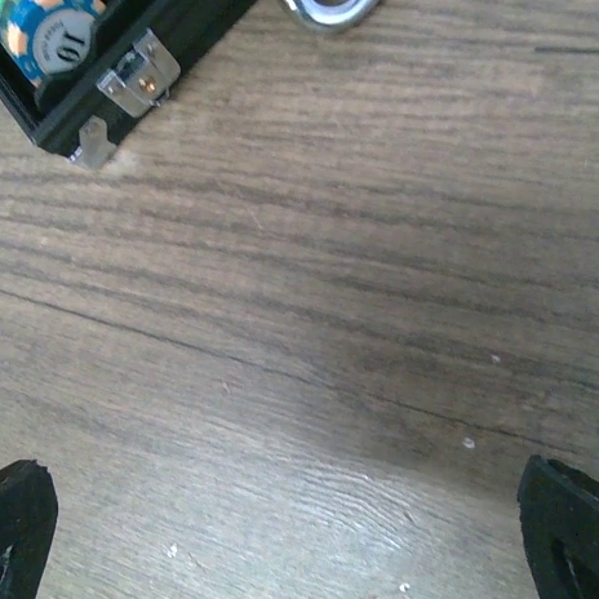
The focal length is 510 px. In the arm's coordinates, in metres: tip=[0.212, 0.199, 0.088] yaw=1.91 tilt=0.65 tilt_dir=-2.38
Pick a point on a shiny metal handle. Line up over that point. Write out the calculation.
Shiny metal handle: at (333, 20)
Spot straight below the gripper: (354, 447)
Gap right in the image ~ -0.002 m
Gap up in the image ~ 0.146 m
Image right, in the arm's axes = (cos(yaw), sin(yaw)) = (cos(1.91), sin(1.91)) = (-0.333, 0.943)
Image up, in the arm's axes = (-sin(yaw), cos(yaw)) = (-0.943, -0.333)
Move = gap right * image right + gap up * image up = -0.002 * (-0.333, 0.943) + 0.146 * (-0.943, -0.333) = (-0.137, -0.051) m
Target = tip + move = (0.212, 0.199) + (-0.137, -0.051) = (0.075, 0.148) m
Distance to move = sqrt((-0.137)**2 + (-0.051)**2) = 0.146 m
Lined up before moving (within 0.02 m)? 0.146 >= 0.02, so no
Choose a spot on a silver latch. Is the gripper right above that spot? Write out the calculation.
Silver latch: at (141, 80)
Spot straight below the gripper: (354, 447)
Gap right in the image ~ -0.070 m
Gap up in the image ~ 0.127 m
Image right, in the arm's axes = (cos(yaw), sin(yaw)) = (cos(1.91), sin(1.91)) = (-0.333, 0.943)
Image up, in the arm's axes = (-sin(yaw), cos(yaw)) = (-0.943, -0.333)
Move = gap right * image right + gap up * image up = -0.070 * (-0.333, 0.943) + 0.127 * (-0.943, -0.333) = (-0.096, -0.108) m
Target = tip + move = (0.212, 0.199) + (-0.096, -0.108) = (0.116, 0.091) m
Distance to move = sqrt((-0.096)**2 + (-0.108)**2) = 0.144 m
Lined up (within 0.02 m)? 0.144 >= 0.02, so no
